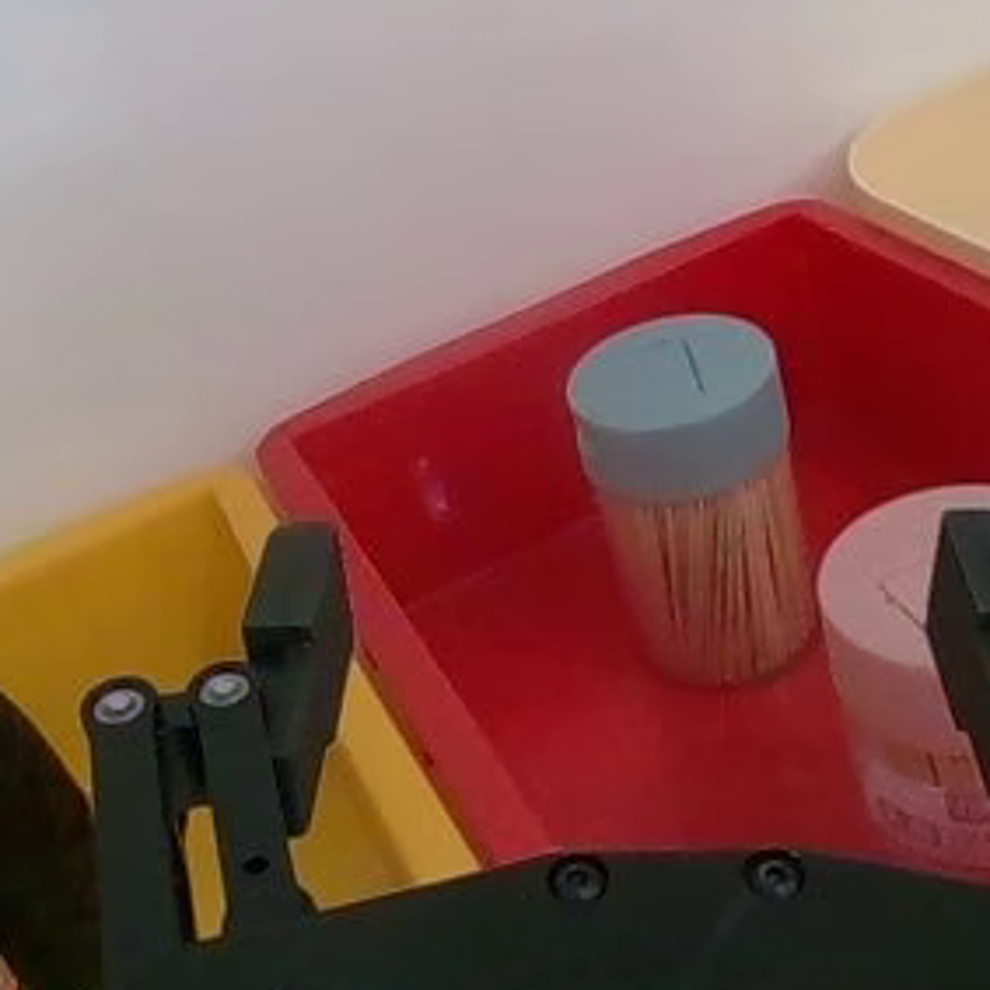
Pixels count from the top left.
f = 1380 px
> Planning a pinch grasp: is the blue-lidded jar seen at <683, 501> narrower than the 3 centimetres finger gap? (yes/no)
No
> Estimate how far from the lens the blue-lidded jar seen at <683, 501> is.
I'd estimate 31.8 centimetres.
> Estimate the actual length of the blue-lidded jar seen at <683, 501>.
Roughly 9.4 centimetres at its longest.
